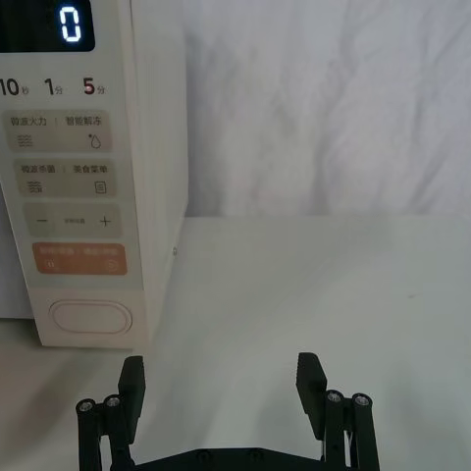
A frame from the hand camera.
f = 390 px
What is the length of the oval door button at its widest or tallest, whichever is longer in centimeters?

About 5.6 cm.

